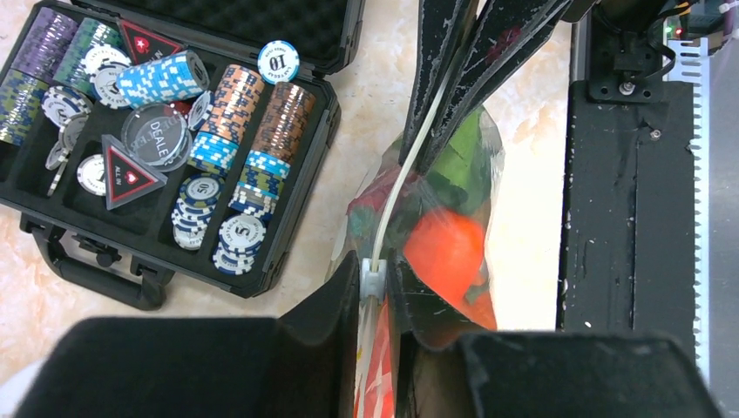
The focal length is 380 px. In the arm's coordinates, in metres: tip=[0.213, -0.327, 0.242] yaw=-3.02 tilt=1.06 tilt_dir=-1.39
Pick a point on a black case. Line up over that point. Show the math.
Black case: pixel (316, 23)
Where the gripper would land: (375, 258)
Offset right in the picture ~ -0.073 m
Offset up in the picture ~ 0.226 m
Picture right, in the arm's axes = (cos(yaw), sin(yaw)) = (cos(-3.02), sin(-3.02)) = (-0.993, -0.121)
Picture up, in the arm's axes = (-sin(yaw), cos(yaw)) = (0.121, -0.993)
Move = offset right * picture right + offset up * picture up = -0.073 * (-0.993, -0.121) + 0.226 * (0.121, -0.993) = (0.100, -0.216) m
Goal = tip + move = (0.213, -0.327) + (0.100, -0.216) = (0.313, -0.543) m
Length of the move = sqrt(0.100**2 + (-0.216)**2) = 0.238 m
Lined up already (within 0.02 m)? 0.238 >= 0.02, so no
